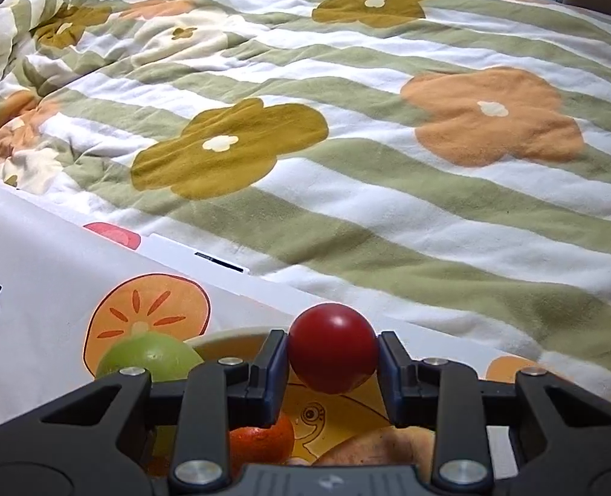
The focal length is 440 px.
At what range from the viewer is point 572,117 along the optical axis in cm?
58.0

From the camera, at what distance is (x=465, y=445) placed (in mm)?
64

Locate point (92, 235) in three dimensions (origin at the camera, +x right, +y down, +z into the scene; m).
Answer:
(-0.163, -0.009, 0.318)

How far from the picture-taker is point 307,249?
0.499 m

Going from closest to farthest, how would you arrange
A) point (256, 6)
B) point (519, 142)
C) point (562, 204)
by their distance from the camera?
1. point (562, 204)
2. point (519, 142)
3. point (256, 6)

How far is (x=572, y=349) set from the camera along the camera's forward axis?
0.370 m

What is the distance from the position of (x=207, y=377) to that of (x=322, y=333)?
4.7 cm

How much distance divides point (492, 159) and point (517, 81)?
0.682 feet

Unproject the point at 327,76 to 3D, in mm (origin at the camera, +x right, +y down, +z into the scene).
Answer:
(35, -288, 718)

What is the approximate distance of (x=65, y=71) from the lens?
3.036ft

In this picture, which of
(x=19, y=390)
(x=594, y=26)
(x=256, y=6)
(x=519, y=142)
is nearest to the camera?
(x=19, y=390)

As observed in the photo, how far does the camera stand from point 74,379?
0.785 ft

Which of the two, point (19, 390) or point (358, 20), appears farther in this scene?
point (358, 20)

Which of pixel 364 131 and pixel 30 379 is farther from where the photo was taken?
pixel 364 131

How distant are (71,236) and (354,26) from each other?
738 millimetres

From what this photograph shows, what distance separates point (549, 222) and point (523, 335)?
16.2 centimetres

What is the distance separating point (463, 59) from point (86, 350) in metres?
0.729

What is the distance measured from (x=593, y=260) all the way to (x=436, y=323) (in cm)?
19.9

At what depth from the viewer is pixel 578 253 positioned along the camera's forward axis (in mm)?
434

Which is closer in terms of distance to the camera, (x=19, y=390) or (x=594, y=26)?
(x=19, y=390)

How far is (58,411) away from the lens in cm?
7.4

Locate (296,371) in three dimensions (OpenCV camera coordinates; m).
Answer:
(-0.003, 0.039, 0.138)

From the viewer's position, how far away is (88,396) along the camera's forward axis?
0.267 feet
